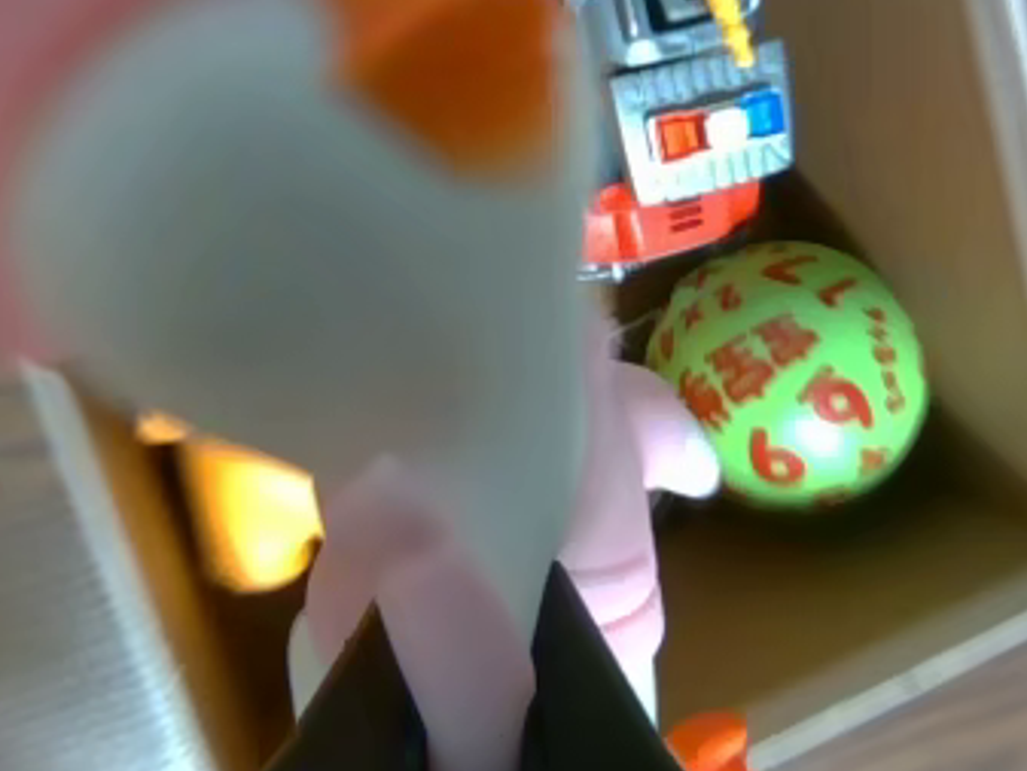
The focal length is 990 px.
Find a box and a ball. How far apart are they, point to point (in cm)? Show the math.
Box: at (830, 617), depth: about 21.5 cm
Ball: at (781, 351), depth: about 21.6 cm
Difference in the image plane: about 5.9 cm
Depth difference = 21.6 - 21.5 = 0.1 cm
Distance = sqrt(difference in the image plane^2 + depth difference^2) = sqrt(5.9^2 + 0.1^2) = 5.9 cm
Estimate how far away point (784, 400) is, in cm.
21.5
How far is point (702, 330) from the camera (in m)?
0.227
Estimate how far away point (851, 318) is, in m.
0.218
